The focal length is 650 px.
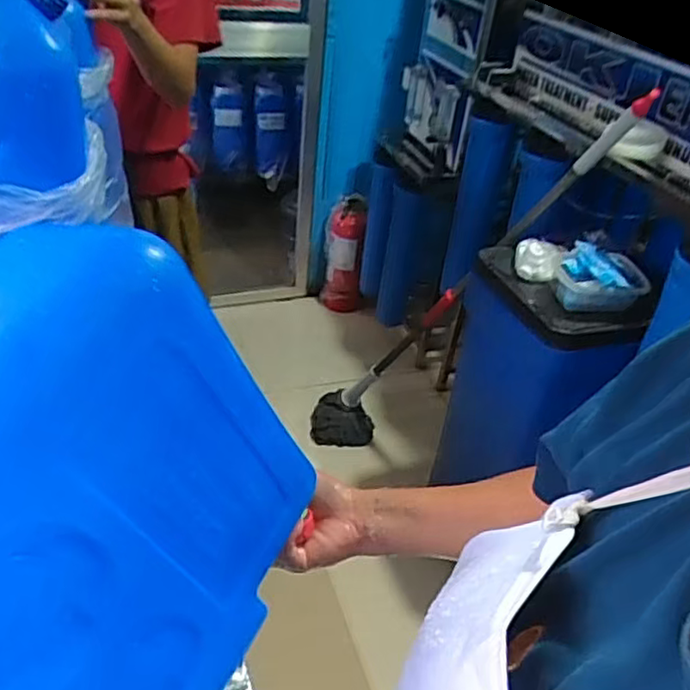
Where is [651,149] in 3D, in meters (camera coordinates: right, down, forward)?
(0.595, -0.379, 1.260)

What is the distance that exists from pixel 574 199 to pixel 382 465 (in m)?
0.969

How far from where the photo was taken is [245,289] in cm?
257.9

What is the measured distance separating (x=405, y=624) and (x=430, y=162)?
135.0 centimetres

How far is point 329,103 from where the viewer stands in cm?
237.4

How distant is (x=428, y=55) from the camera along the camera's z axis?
6.884 ft

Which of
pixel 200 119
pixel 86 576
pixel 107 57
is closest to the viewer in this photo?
pixel 86 576

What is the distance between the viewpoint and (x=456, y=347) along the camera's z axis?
7.425 ft

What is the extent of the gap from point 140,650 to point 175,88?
42.72 inches

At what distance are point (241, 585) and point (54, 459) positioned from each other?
7.30 inches

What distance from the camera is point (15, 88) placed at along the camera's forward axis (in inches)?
26.17

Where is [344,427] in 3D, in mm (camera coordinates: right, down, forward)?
(-1, 253, 2002)

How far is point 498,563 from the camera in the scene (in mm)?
336

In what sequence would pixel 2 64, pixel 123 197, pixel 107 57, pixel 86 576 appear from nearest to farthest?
pixel 86 576, pixel 2 64, pixel 107 57, pixel 123 197

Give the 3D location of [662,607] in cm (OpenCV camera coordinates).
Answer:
(11.1, 9.2, 22.6)

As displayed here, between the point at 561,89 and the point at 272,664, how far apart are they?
1.448m

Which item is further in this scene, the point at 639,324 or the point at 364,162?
the point at 364,162

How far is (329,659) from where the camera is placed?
1404mm

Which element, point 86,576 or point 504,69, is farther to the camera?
point 504,69

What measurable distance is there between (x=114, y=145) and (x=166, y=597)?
2.530 feet

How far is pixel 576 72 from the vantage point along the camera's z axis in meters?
1.454

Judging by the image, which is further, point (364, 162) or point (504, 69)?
point (364, 162)

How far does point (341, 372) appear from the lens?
7.743 ft
